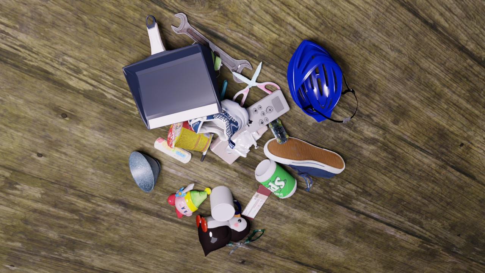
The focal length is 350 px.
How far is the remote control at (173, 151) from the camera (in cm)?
111.8
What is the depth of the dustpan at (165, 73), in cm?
90.9
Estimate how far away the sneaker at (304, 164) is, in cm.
117.5
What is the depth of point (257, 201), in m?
1.268
